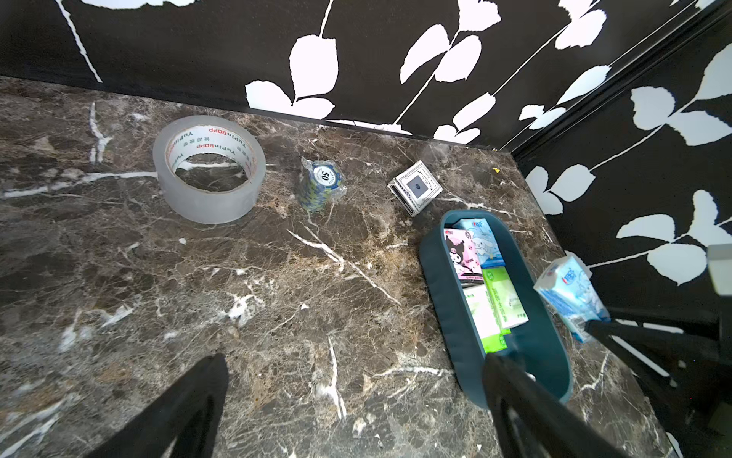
1. how far left-right is the grey square seen at (416, 187) relative to the hand
I need it in m.
right: 0.094
2. What's the approach distance from the fingertips to the grey square seen at (416, 187)? I need it in m.
0.342
3. does the gripper need to shift right to line up with the blue cartoon pack seen at (570, 293)
Yes or no?
Yes
4. What is the projected distance from the fingertips to the blue cartoon pack seen at (570, 293) along the approach direction? I need it in m.
0.148
